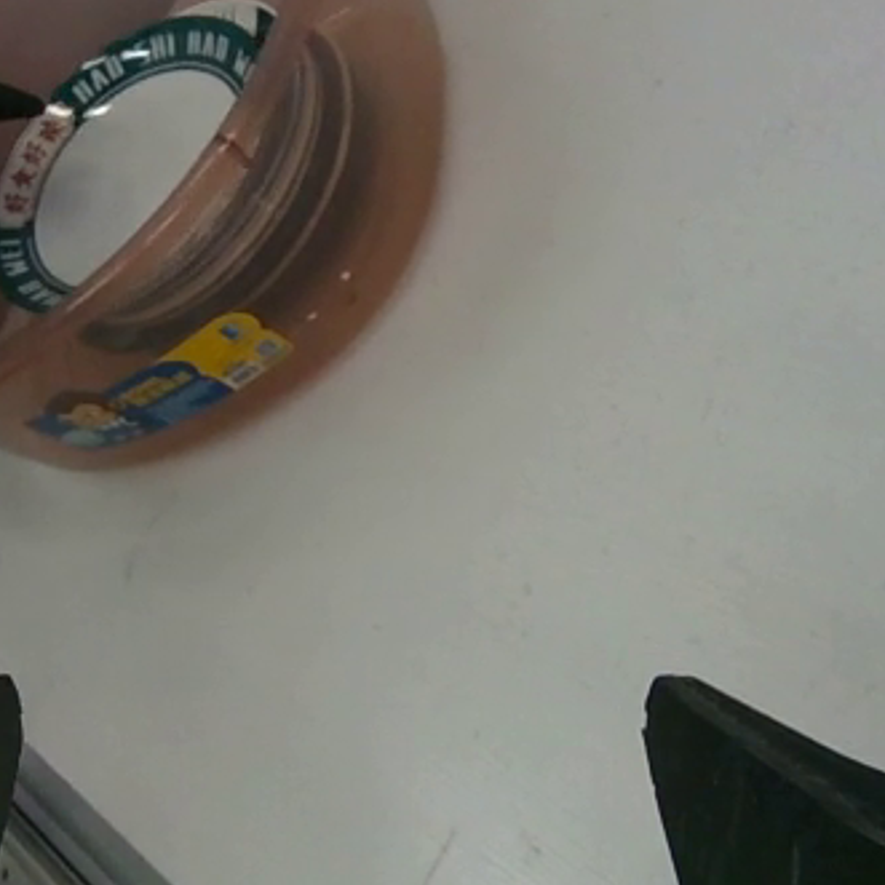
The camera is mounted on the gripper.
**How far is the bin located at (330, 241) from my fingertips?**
39 cm

